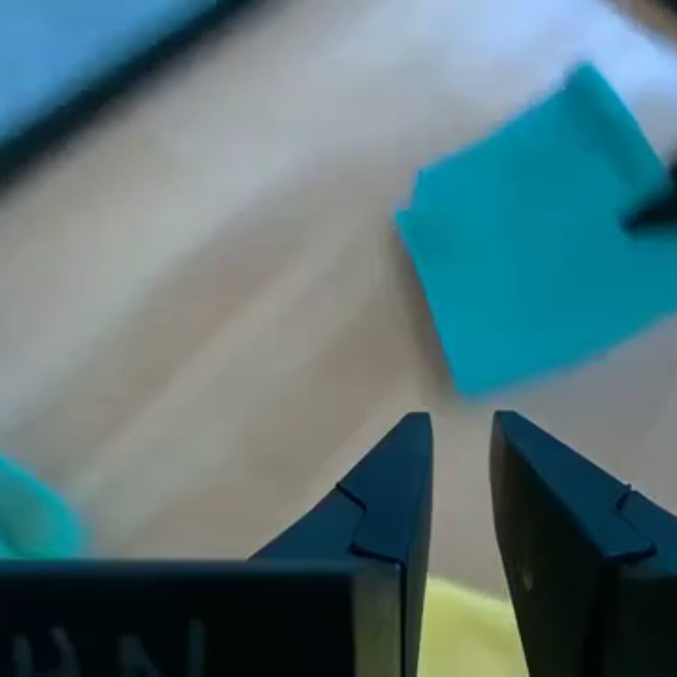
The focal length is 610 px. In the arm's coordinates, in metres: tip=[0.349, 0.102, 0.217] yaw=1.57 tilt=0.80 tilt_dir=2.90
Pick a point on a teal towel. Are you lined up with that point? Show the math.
Teal towel: pixel (544, 284)
Where the gripper would land if it went straight down: (318, 560)
Gap right in the picture ~ 0.111 m
Gap up in the picture ~ 0.143 m
Picture right, in the arm's axes = (cos(yaw), sin(yaw)) = (cos(1.57), sin(1.57)) = (0.001, 1.000)
Picture up, in the arm's axes = (-sin(yaw), cos(yaw)) = (-1.000, 0.001)
Move = gap right * picture right + gap up * picture up = 0.111 * (0.001, 1.000) + 0.143 * (-1.000, 0.001) = (-0.143, 0.111) m
New position = tip + move = (0.349, 0.102) + (-0.143, 0.111) = (0.206, 0.213) m
Distance to move = sqrt((-0.143)**2 + 0.111**2) = 0.181 m
Lined up (within 0.02 m)? 0.181 >= 0.02, so no
